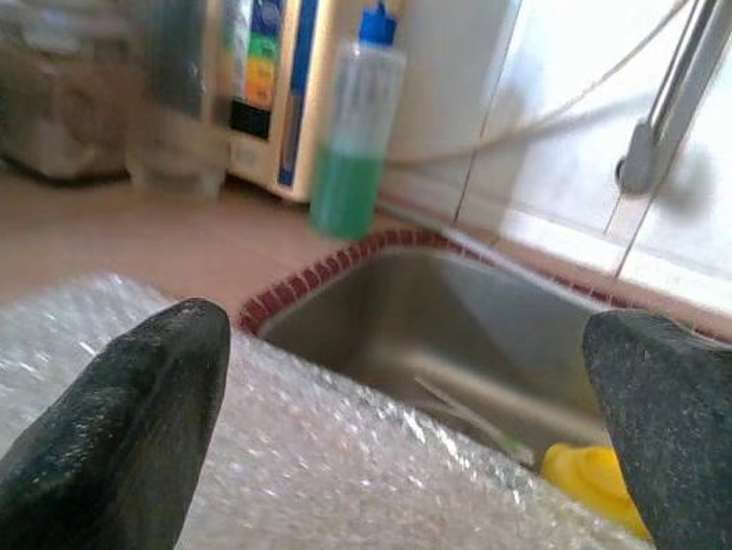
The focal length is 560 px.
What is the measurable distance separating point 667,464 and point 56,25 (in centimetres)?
52.9

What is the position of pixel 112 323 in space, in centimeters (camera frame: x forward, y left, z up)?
(30.4, 13.9, -2.7)

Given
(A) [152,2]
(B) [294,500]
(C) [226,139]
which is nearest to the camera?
(B) [294,500]

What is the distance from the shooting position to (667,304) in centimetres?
56.8

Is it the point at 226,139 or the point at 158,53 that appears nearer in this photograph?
the point at 158,53

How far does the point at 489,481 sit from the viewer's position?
25.1 centimetres

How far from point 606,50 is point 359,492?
1.673 ft

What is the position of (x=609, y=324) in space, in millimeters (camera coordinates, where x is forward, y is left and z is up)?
(96, -42, -9)

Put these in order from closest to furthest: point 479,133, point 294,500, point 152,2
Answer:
1. point 294,500
2. point 152,2
3. point 479,133

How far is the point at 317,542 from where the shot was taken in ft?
0.682

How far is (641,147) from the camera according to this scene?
1.659 feet

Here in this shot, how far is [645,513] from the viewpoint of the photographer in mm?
83

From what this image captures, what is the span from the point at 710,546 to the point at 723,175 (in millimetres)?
578

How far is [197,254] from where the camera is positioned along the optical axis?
45.1 centimetres

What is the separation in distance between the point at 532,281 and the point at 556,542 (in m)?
0.364

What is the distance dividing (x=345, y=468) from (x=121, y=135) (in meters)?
0.415

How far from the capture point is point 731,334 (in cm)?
52.7

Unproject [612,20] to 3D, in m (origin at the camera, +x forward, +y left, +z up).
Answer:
(0.546, -0.239, 0.247)

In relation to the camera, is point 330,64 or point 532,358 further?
point 532,358

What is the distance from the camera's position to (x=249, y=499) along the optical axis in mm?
219

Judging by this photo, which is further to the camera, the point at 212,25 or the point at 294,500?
the point at 212,25

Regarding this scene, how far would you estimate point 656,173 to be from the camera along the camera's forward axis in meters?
0.566

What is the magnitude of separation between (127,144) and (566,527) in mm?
487
